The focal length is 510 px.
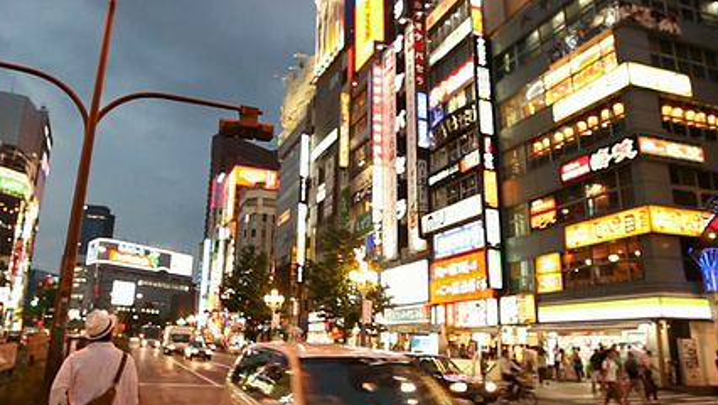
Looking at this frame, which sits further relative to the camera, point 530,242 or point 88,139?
point 530,242

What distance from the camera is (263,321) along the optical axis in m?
56.5

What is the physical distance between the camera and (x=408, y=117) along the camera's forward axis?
38.2 meters

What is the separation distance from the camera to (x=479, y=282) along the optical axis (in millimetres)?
30826

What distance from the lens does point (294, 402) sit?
165 inches

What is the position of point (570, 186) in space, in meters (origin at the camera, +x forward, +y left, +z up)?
(27.60, -11.17, 0.81)

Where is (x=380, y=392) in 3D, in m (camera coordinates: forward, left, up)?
(4.50, -0.18, -1.69)

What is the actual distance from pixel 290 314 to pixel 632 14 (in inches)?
1727

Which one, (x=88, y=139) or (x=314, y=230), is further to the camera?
(x=314, y=230)

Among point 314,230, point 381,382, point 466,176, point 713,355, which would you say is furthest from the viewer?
point 314,230

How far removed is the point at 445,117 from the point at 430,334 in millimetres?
15503

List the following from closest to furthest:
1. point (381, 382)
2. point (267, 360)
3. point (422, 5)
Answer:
1. point (381, 382)
2. point (267, 360)
3. point (422, 5)

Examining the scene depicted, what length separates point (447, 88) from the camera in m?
37.3

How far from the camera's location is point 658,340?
22.1 metres

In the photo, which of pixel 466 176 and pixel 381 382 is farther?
pixel 466 176

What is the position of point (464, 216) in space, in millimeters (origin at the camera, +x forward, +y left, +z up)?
(32779, -6671, -952)

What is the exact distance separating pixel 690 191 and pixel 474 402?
16.3m

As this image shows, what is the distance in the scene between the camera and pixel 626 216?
78.6 ft

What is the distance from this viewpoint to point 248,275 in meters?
58.3

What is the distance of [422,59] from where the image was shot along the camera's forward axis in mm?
39266

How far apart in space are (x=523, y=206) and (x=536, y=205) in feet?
3.83

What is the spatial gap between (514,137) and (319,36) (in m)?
47.6

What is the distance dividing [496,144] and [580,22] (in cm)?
812
